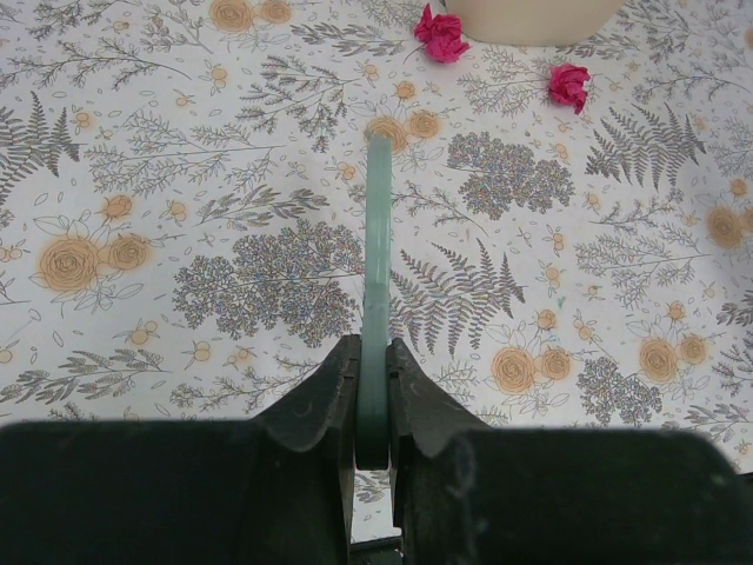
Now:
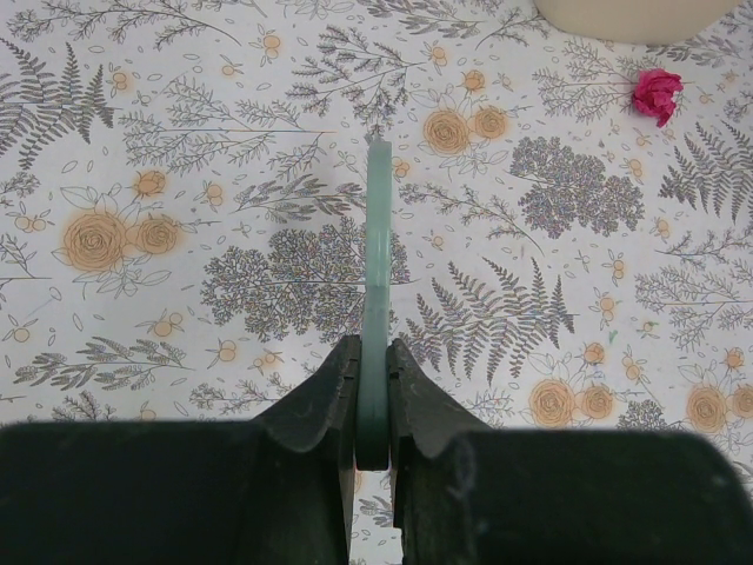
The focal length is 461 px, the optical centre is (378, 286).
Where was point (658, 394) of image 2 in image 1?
[611, 351]
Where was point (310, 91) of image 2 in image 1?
[257, 112]
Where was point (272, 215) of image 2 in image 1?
[233, 225]
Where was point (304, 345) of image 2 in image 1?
[274, 338]
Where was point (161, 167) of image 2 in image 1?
[127, 192]
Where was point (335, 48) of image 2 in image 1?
[277, 74]
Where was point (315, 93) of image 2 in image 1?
[263, 114]
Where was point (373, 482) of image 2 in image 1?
hidden
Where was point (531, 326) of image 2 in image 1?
[484, 300]
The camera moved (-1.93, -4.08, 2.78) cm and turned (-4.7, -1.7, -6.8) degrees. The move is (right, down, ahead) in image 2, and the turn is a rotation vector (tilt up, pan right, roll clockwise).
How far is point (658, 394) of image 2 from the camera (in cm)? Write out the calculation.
Match in image 1: (611, 351)
Lens distortion: small
Without the rotation = (611, 351) rotated by (4.7, 1.7, 6.8) degrees = (619, 342)
Disparity in y = 342 - 394 = -52 px
Pixels from centre = 342 - 286 = 56 px
Depth = (focal length · move down - pixels from centre · move ahead) / disparity = (461 · (-4.08) - 56 · 2.78) / (-52) = (-1880.88 - 155.68) / (-52) = -2036.56 / (-52) = 39.2 cm
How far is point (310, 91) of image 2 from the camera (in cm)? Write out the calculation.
Match in image 1: (257, 112)
Lens distortion: small
Without the rotation = (257, 112) rotated by (4.7, 1.7, 6.8) degrees = (292, 56)
Disparity in y = 56 - 91 = -35 px
Pixels from centre = 56 - 286 = -230 px
Depth = (focal length · move down - pixels from centre · move ahead) / disparity = (461 · (-4.08) - (-230) · 2.78) / (-35) = (-1880.88 - (-639.4)) / (-35) = -1241.48 / (-35) = 35.5 cm
